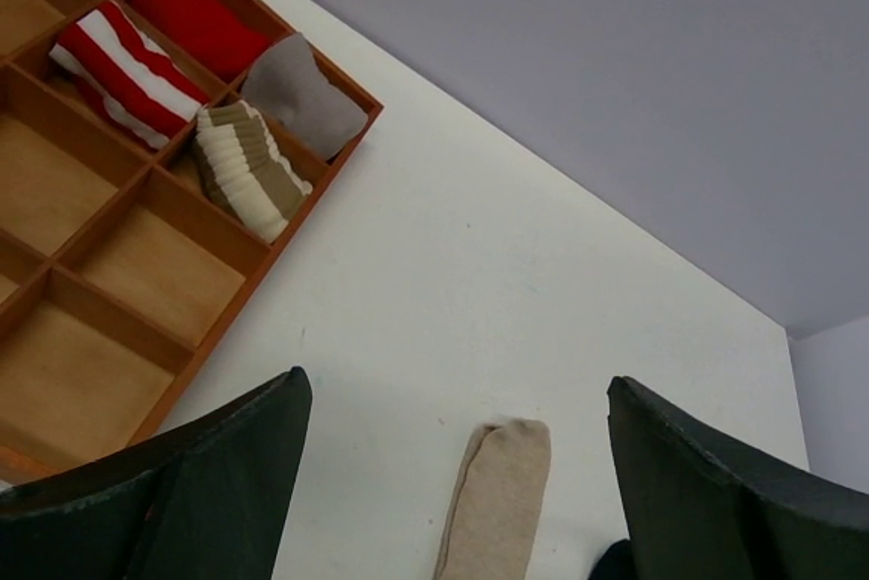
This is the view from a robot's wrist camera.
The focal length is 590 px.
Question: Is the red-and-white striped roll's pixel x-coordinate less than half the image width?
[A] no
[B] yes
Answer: B

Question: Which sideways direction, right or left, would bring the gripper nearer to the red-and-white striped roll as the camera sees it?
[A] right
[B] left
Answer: B

